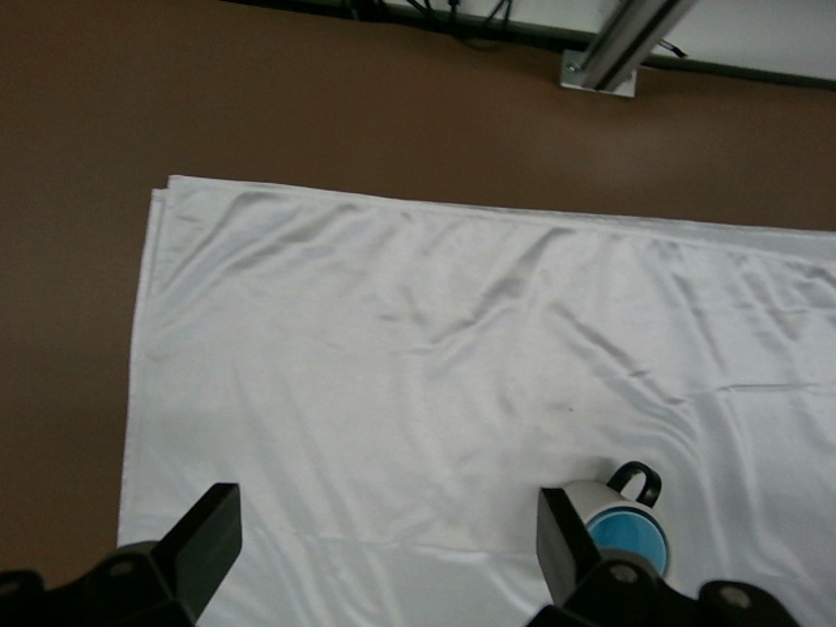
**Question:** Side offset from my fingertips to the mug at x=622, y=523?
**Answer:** right 0.182 m

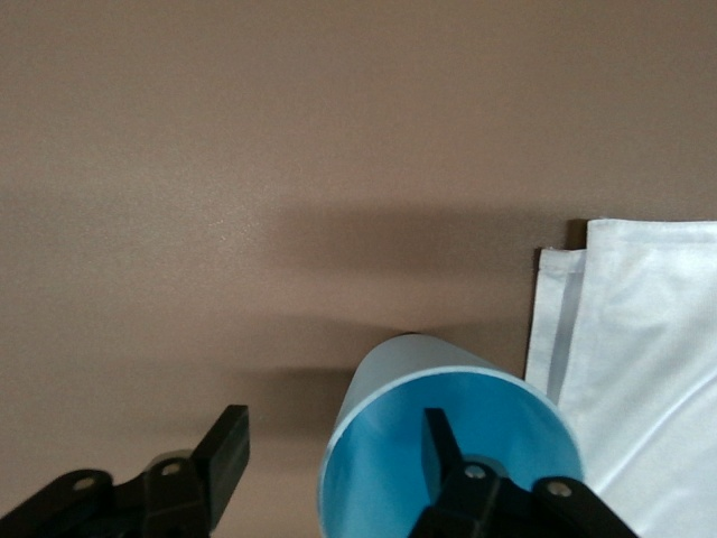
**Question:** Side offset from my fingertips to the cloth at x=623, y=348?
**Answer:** right 0.132 m

